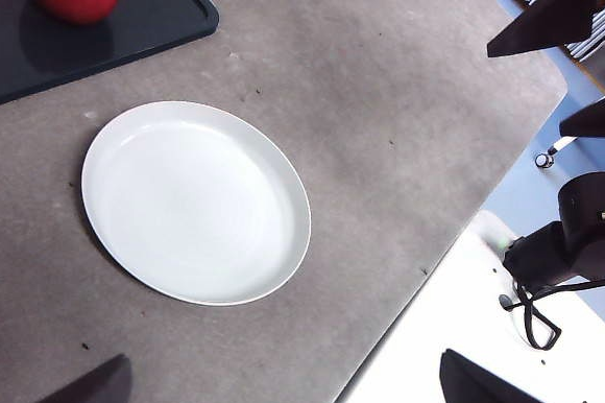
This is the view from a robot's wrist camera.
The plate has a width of 188 mm.
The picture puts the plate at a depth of 394 mm.
